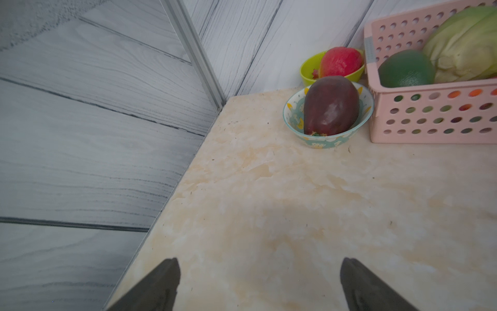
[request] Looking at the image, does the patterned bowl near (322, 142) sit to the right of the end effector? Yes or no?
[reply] Yes
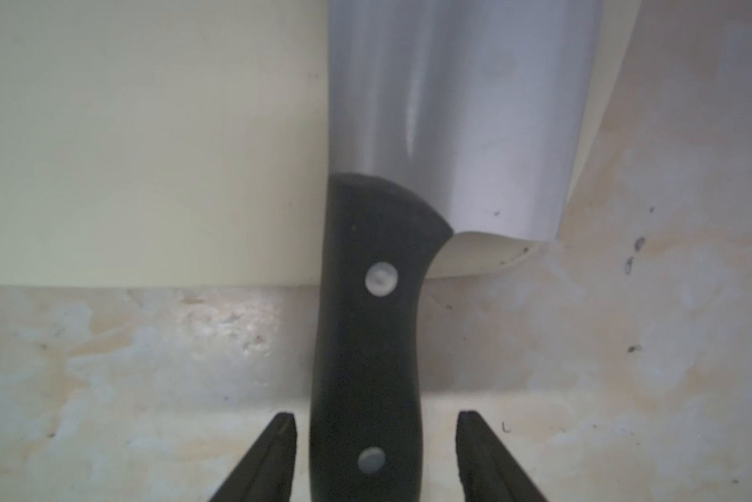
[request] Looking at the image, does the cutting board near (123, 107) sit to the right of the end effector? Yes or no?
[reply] No
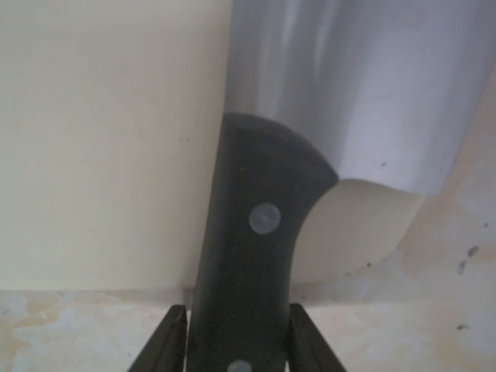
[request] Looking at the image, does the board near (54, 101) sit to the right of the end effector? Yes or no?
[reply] No
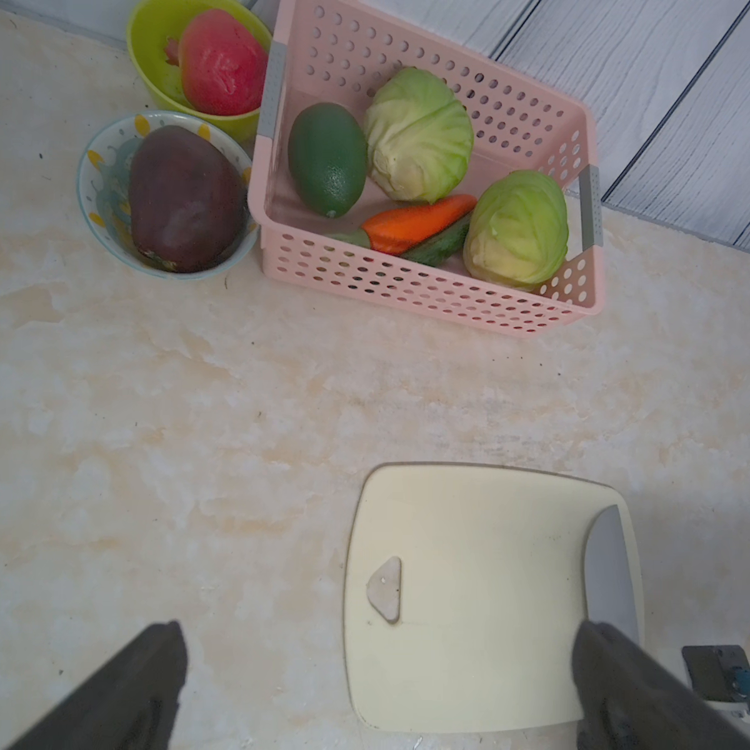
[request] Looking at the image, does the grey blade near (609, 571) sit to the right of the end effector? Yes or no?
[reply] Yes
